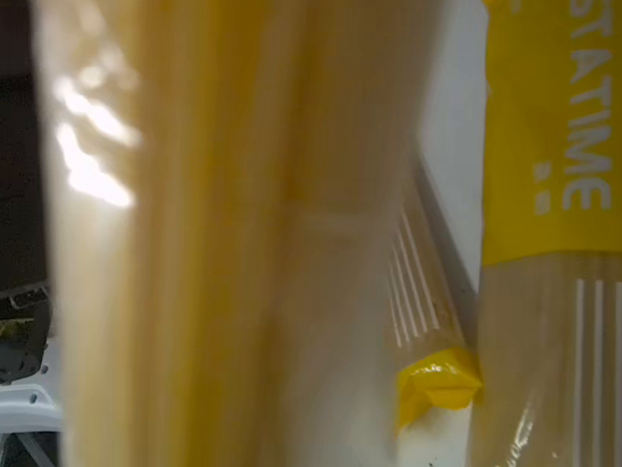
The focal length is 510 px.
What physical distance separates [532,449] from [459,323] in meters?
0.069

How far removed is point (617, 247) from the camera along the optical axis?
0.223 m

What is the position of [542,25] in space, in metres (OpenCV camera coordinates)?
(0.104, -0.093, 0.269)

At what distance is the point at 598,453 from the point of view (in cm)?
21.2

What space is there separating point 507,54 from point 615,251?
0.110 m

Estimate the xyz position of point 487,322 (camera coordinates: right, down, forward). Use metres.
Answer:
(0.075, 0.036, 0.266)

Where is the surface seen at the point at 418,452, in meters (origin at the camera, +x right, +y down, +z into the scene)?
(0.051, 0.107, 0.305)

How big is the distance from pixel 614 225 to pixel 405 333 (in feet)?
0.353

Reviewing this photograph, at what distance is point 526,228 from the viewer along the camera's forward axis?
0.822ft

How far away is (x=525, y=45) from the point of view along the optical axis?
0.904 feet

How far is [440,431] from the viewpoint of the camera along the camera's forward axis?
0.296 meters

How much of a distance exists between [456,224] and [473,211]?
1.3 centimetres

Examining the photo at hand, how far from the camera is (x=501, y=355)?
25.3cm

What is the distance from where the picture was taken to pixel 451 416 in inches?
11.53

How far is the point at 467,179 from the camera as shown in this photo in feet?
1.050

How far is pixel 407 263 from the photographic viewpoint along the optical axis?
308 mm
